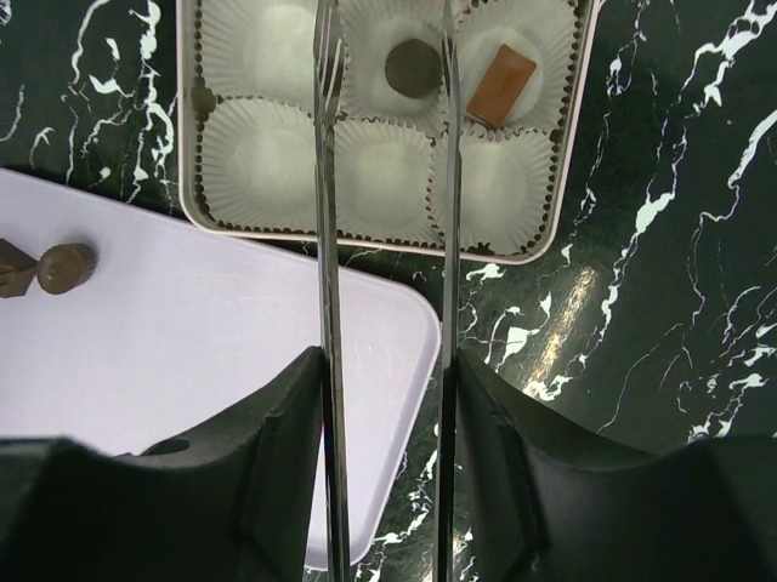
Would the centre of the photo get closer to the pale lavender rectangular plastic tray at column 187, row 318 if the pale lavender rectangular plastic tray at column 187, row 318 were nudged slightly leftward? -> no
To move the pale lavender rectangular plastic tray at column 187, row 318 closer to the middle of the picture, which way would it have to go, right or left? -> right
